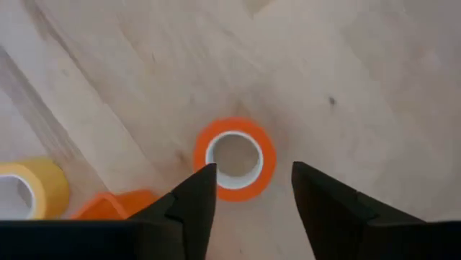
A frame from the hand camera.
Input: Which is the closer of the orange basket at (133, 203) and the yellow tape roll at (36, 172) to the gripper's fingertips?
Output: the orange basket
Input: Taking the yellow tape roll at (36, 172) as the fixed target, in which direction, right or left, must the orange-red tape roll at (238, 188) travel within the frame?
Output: left
